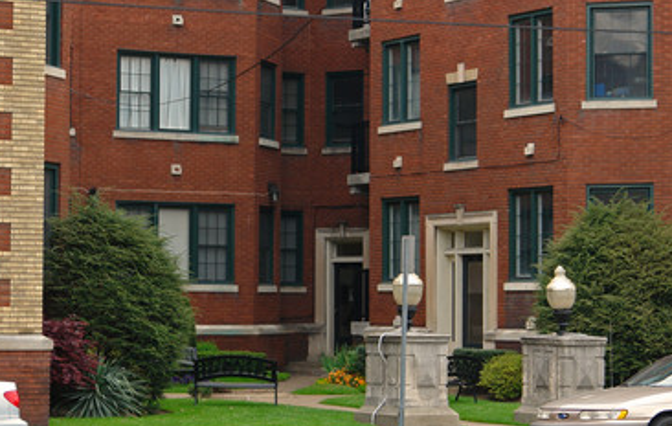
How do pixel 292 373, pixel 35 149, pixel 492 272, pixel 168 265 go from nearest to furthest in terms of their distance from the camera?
pixel 35 149 → pixel 168 265 → pixel 492 272 → pixel 292 373

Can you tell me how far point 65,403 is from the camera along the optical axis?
2428 centimetres

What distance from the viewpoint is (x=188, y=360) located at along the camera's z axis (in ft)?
97.8

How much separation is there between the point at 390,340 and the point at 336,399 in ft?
19.5

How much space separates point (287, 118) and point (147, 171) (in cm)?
446

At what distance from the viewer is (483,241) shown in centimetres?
3254

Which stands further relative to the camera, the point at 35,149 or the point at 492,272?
the point at 492,272

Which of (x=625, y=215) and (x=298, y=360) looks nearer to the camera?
(x=625, y=215)

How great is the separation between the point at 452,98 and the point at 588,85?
13.8 feet

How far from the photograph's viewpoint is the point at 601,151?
96.2 feet

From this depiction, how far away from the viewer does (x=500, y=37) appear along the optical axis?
31.5 meters

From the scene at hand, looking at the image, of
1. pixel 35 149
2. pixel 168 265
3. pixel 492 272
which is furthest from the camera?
pixel 492 272

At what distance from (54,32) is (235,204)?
10126 mm

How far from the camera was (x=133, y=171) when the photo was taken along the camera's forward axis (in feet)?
117

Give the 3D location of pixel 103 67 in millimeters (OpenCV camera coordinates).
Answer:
(-5040, -3168, 35231)

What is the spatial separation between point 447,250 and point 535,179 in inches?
143

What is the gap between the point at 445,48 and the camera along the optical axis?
33.0 meters

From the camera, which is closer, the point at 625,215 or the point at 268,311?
the point at 625,215

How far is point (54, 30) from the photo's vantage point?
1071 inches

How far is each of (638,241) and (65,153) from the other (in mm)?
9816

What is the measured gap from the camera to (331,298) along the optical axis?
127 feet

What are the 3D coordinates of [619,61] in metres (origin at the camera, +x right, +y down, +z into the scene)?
(5.16, -2.76, 29.47)

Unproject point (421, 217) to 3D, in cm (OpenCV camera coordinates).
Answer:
(177, 10, 3367)
